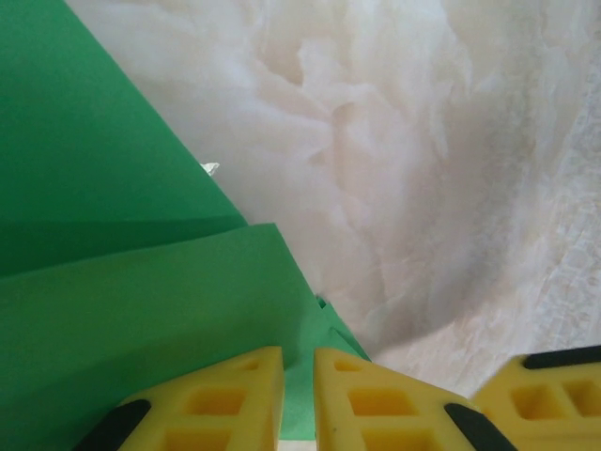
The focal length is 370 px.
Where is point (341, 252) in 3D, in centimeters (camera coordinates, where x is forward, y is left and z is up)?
(10.3, -1.3, -0.7)

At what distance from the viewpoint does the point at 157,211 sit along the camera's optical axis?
0.065 metres

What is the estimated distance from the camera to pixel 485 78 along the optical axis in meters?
0.135

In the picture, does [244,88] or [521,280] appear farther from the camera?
[521,280]

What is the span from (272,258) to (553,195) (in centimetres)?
20.7

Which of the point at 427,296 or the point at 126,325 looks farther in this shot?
the point at 427,296

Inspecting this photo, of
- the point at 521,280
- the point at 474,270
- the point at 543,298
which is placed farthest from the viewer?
the point at 543,298

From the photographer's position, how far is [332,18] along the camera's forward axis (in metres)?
0.084

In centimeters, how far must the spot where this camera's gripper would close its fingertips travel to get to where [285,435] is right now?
2.2

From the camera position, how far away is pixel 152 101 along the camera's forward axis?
0.063 metres

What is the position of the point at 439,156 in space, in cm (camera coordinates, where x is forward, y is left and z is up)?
(12.5, -5.0, 2.5)

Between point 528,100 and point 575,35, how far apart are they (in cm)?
5.9

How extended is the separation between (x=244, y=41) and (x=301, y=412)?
0.091 m

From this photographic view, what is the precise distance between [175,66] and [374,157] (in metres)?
0.059

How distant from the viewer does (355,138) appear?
0.319 ft

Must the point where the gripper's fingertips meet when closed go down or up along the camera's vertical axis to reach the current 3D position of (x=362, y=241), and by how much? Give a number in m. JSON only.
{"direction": "up", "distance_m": 0.031}

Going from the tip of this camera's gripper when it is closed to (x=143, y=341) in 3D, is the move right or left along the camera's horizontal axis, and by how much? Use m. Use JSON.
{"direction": "left", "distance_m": 0.028}

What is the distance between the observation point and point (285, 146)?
8.3cm

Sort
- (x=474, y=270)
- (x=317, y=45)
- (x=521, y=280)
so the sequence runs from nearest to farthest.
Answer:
1. (x=317, y=45)
2. (x=474, y=270)
3. (x=521, y=280)

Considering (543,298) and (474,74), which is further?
(543,298)

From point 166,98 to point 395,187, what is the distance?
0.239 feet

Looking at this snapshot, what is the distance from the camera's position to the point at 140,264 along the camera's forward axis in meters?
0.063

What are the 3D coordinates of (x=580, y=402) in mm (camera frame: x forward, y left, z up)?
(86, -67, -41)

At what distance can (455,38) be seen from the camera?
11.8 cm

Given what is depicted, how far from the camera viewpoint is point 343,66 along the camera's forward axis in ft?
0.293

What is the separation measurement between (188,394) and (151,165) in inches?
1.64

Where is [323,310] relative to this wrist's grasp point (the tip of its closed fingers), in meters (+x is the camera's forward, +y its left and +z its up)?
(0.008, -0.007, 0.012)
